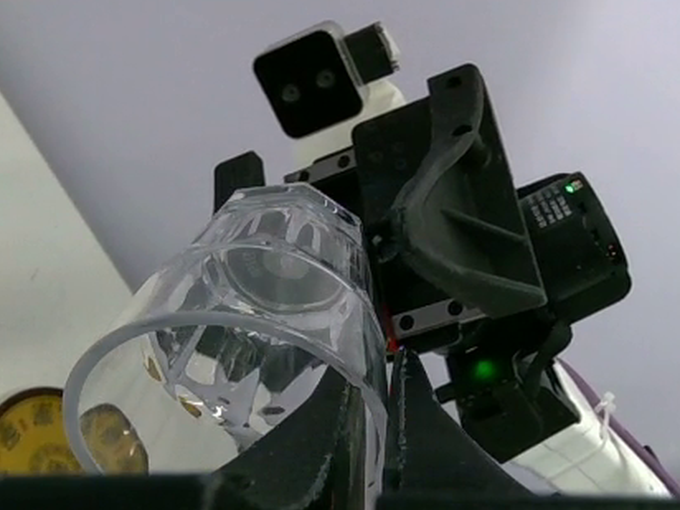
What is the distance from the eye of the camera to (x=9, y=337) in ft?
2.03

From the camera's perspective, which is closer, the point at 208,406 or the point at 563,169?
the point at 208,406

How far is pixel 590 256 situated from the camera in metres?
0.30

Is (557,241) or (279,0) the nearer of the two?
(557,241)

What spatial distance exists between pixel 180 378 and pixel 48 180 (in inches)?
28.19

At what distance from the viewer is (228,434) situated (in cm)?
15.4

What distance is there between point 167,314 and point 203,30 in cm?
71.8

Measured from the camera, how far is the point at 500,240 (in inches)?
8.62

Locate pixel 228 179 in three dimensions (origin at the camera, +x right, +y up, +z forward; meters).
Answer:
(-0.047, 0.032, 0.285)

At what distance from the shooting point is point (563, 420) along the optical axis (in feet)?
1.19

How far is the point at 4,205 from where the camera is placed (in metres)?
0.71

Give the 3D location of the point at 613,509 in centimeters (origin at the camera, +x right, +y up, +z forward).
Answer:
(1.4, -1.3, 3.1)

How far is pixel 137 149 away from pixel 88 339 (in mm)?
253

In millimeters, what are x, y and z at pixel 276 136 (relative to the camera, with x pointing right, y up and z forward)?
(-73, 140, 783)

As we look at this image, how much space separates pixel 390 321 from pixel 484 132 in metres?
0.08

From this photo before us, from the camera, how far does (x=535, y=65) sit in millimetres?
707

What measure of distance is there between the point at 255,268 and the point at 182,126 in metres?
0.70

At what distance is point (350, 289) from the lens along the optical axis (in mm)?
153

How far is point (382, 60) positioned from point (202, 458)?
8.43 inches

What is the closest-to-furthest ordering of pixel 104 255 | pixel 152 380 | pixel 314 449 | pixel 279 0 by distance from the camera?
pixel 314 449 → pixel 152 380 → pixel 279 0 → pixel 104 255

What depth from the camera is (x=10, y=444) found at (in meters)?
0.55

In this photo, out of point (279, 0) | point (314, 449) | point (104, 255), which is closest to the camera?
point (314, 449)

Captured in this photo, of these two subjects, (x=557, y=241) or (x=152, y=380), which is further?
(x=557, y=241)
